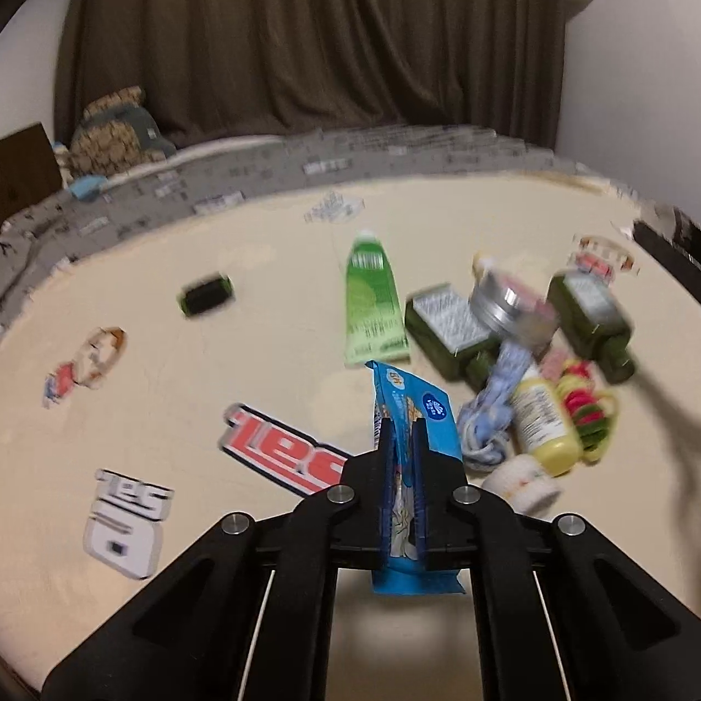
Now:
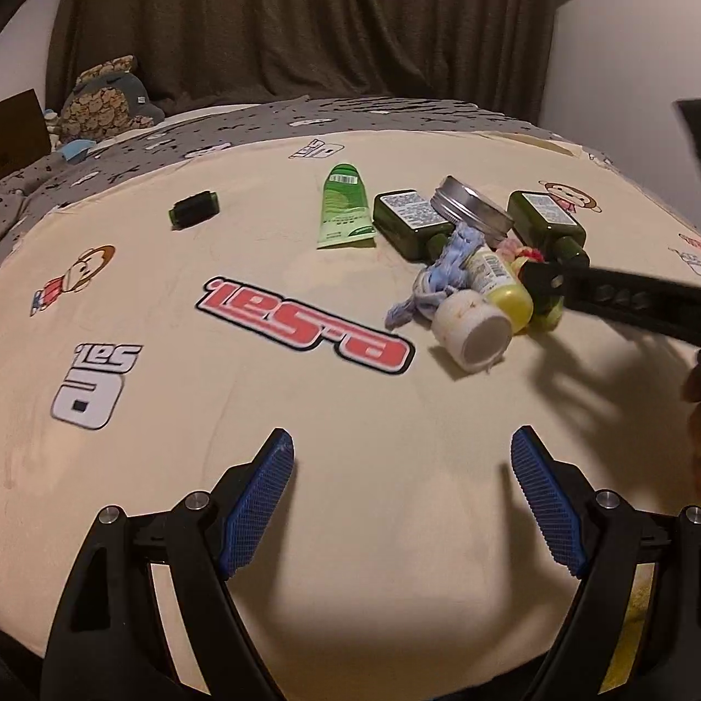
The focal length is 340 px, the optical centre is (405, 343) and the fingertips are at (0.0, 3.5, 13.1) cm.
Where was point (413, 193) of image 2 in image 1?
[449, 291]
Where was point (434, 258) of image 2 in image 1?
[476, 385]
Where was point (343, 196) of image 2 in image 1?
[370, 288]
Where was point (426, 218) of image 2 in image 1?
[466, 331]
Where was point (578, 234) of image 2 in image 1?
[624, 330]
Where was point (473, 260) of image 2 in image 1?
[520, 394]
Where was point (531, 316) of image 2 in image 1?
[577, 452]
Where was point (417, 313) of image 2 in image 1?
[464, 470]
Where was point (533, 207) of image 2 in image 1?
[576, 302]
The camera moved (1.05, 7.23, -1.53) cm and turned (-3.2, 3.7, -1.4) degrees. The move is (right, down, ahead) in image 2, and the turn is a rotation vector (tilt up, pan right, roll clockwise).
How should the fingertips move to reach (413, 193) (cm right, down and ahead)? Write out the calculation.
In image 1: (449, 291)
Lens distortion: too large to triangulate
Depth ≈ 25.9 cm
Right of the camera ≈ 0.7 cm
Down from the camera ≈ -12.3 cm
Offset = (right, down, depth) - fingertips = (0.7, -12.3, 25.9) - (0.0, 3.5, 13.1) = (0.7, -15.8, 12.8) cm
Would closing now pinch that exact spot? no
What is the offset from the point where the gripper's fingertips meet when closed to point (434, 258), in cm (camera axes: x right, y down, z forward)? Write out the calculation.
In image 1: (476, 385)
Lens distortion: small
Without the rotation = (476, 385) rotated by (3.2, -3.7, 1.4) degrees = (452, 367)
Parallax in y = 367 - 258 = 109 px
Pixels from centre = 367 - 343 = 24 px
Depth = (focal length × move down - pixels from centre × move ahead) / parallax = (340 × 7.23 - 24 × (-1.53)) / 109 = (2458.2 - (-36.72)) / 109 = 2494.92 / 109 = 22.9 cm
Right of the camera ≈ 2.0 cm
Down from the camera ≈ -5.9 cm
Offset = (right, down, depth) - fingertips = (2.0, -5.9, 22.9) - (0.0, 3.5, 13.1) = (2.0, -9.4, 9.8) cm
Would closing now pinch that exact spot? no
